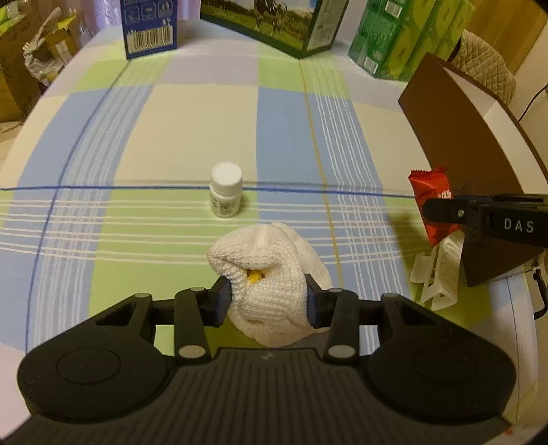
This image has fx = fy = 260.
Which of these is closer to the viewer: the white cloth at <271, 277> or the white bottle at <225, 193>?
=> The white cloth
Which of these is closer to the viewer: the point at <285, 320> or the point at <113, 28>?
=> The point at <285, 320>
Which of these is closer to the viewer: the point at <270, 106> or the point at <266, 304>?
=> The point at <266, 304>
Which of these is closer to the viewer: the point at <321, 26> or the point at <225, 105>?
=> The point at <225, 105>
